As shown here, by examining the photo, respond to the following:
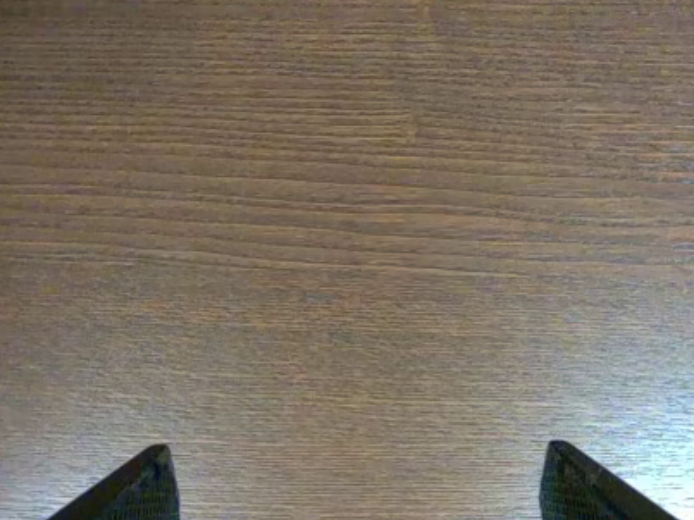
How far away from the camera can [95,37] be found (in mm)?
219

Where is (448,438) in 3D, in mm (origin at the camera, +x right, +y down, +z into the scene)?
(42, 74, 228)

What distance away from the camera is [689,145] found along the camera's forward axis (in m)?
0.209

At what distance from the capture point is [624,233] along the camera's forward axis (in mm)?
214

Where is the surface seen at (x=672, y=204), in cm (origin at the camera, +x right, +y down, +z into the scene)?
(12.6, -2.2, 21.2)

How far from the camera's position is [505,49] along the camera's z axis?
20.9 centimetres

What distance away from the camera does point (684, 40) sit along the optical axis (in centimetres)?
20.5

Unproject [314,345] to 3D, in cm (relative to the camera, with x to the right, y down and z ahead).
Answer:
(-1.3, 3.5, 22.7)

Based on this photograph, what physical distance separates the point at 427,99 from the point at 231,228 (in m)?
0.091

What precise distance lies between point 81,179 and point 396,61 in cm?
13.2

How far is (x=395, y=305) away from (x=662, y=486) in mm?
135

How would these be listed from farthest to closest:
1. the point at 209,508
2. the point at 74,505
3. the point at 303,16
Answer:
the point at 209,508 > the point at 303,16 > the point at 74,505

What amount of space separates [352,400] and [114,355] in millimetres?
100

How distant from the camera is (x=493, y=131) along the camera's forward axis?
0.213 m

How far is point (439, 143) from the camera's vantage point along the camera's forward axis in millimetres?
215

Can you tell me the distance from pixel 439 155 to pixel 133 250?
12.7 cm

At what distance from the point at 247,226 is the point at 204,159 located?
1.22 inches

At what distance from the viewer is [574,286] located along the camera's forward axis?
0.218 m

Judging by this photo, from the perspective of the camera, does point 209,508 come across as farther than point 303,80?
Yes

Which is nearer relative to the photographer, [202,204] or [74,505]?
[74,505]

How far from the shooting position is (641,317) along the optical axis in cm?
21.7

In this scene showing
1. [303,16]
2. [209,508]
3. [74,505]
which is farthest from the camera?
[209,508]
